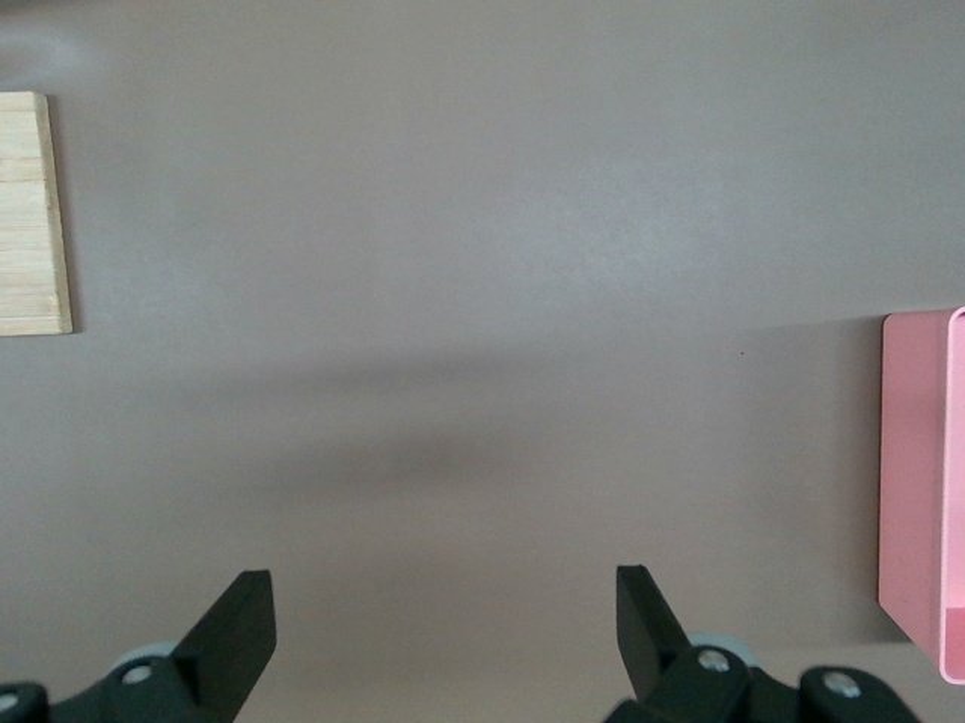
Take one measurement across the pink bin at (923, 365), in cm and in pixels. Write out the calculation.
Physical size ≈ 29.8 cm
Edges: (922, 312), (922, 648)
Apparent size = 648 - 312 = 336 px
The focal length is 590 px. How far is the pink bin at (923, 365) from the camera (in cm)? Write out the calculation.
Distance from the camera = focal length · physical size / apparent size = 590 · 29.8 / 336 = 52.3 cm
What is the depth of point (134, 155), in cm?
58.0
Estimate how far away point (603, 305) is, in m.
0.570
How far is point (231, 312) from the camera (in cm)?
59.4
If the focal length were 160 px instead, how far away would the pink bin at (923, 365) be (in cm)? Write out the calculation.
Distance from the camera = focal length · physical size / apparent size = 160 · 29.8 / 336 = 14.2 cm
